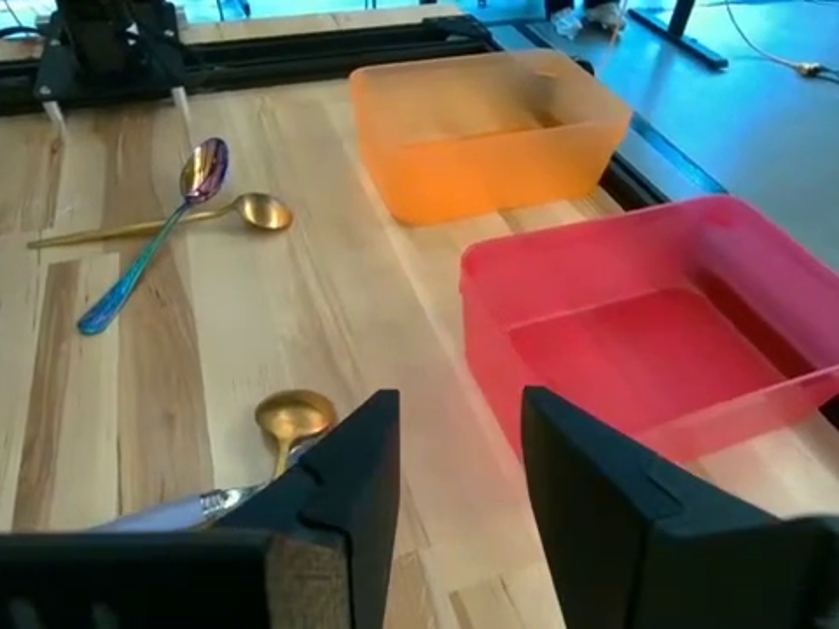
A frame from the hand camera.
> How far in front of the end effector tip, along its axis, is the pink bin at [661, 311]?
Still 239 millimeters.
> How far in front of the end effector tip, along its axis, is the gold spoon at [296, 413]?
Still 157 millimeters.
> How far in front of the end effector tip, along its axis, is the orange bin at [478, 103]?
Still 430 millimeters.
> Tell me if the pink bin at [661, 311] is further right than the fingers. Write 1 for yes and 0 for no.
1
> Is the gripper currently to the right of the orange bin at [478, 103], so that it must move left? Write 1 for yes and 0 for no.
0
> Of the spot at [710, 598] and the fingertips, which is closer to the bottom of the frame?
The spot at [710, 598] is closer to the bottom edge than the fingertips.
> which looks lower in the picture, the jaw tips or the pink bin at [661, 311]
The jaw tips are lower in the picture.
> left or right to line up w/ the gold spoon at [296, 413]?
Confirmed: left.
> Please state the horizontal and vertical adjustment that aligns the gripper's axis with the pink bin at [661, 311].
Move the gripper 148 millimeters right and 67 millimeters down.
